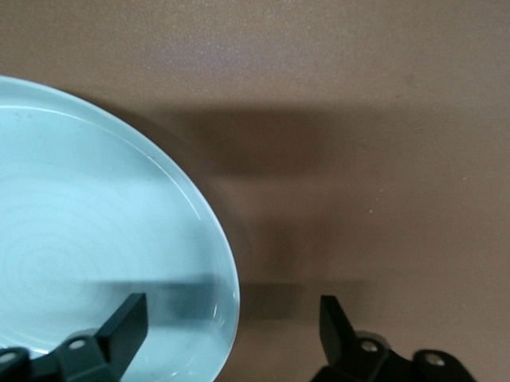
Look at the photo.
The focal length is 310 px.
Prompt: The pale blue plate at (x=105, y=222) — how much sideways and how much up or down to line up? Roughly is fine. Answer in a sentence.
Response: The sideways and vertical offset from the gripper's axis to the pale blue plate is 0.06 m left and 0.05 m up.

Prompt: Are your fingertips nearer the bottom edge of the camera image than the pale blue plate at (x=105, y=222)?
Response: Yes.

